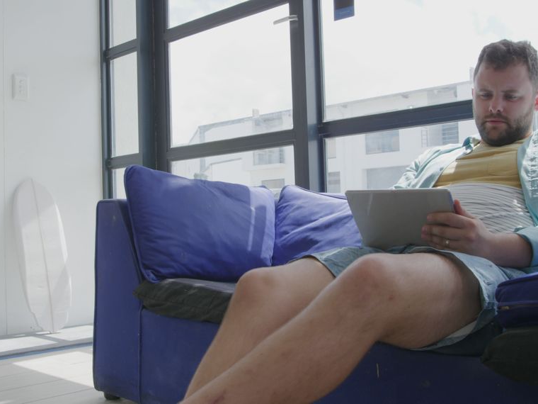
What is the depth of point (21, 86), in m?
3.629
